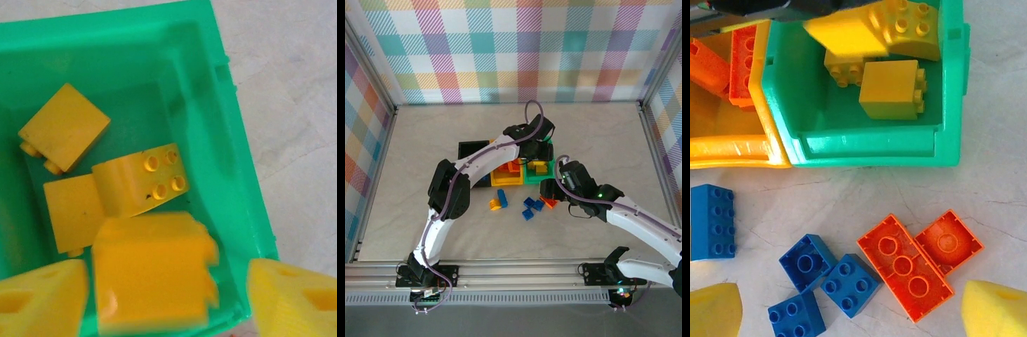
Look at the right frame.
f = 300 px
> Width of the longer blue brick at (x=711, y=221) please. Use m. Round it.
Around 0.04 meters across.
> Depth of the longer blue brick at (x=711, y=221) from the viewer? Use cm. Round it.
About 25 centimeters from the camera.
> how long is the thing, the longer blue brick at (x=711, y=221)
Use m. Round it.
I'd say 0.06 meters.
